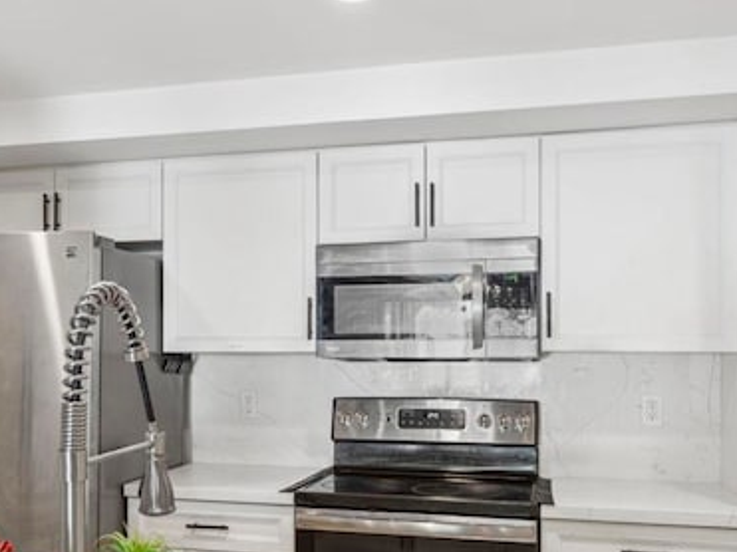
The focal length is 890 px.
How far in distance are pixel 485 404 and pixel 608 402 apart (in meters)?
0.46

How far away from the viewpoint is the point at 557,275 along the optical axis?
3102 millimetres

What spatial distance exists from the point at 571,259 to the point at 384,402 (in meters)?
0.89

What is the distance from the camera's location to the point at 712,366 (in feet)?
10.8

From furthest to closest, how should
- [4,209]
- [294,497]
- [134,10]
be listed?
[4,209] → [294,497] → [134,10]

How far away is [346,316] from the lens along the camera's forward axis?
3.19 metres

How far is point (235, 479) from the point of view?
3237 mm

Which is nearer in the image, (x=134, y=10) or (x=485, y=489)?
(x=134, y=10)

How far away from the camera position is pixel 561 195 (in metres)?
3.11

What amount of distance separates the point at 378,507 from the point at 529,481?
641 millimetres

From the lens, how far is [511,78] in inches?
113

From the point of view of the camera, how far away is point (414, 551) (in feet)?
9.17

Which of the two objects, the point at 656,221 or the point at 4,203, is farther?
the point at 4,203

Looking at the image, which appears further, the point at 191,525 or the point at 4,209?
the point at 4,209

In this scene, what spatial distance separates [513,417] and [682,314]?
27.8 inches

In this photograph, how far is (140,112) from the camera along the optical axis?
3145mm

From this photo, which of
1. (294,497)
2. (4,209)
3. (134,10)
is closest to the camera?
(134,10)

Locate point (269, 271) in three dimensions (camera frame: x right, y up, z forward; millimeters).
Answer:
(-374, 18, 3317)

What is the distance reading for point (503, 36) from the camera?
2.72m

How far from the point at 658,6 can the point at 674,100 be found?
38 cm

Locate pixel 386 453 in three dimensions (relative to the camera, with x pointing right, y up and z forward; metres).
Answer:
(0.07, -0.69, 3.40)

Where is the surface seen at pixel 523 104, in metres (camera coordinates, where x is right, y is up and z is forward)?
(0.48, 0.54, 2.86)

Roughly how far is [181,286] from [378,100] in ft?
3.48
